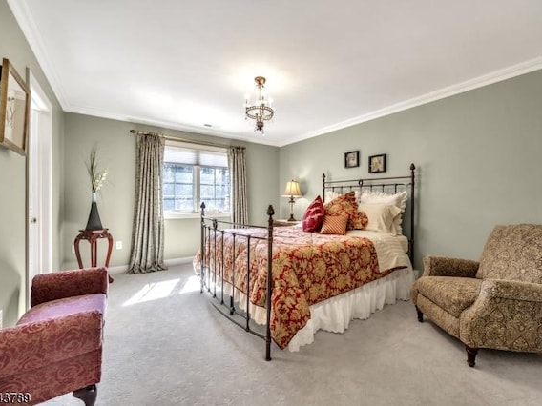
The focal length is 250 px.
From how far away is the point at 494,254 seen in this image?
2.17 metres

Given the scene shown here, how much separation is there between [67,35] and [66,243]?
9.33ft

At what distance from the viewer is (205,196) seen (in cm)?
489

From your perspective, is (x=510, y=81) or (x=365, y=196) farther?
(x=365, y=196)

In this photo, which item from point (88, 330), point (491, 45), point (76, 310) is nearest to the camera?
point (88, 330)

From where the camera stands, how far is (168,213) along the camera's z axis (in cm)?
451

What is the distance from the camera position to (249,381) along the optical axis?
165 cm

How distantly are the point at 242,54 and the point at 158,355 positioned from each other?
259cm

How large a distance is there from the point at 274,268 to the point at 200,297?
1.54 meters

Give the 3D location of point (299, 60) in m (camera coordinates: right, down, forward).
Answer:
(0.27, -1.33, 2.32)

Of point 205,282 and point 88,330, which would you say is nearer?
point 88,330

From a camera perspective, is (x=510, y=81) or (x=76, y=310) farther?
(x=510, y=81)

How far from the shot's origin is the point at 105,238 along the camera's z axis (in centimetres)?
394

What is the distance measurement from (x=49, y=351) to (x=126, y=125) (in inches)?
149

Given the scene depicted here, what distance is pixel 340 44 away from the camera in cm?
206

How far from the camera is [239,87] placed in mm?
2906

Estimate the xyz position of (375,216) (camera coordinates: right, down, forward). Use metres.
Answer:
(1.36, 0.18, 3.16)

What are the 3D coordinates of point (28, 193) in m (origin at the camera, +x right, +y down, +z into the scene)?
(-1.92, -0.07, 2.09)

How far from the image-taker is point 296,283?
1993mm

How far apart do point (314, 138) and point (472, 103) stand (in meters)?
2.59

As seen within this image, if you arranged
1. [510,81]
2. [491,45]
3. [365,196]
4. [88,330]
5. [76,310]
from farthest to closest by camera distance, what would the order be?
[365,196]
[510,81]
[491,45]
[76,310]
[88,330]

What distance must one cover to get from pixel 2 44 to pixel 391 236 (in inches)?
143

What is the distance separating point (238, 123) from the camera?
4.28 metres
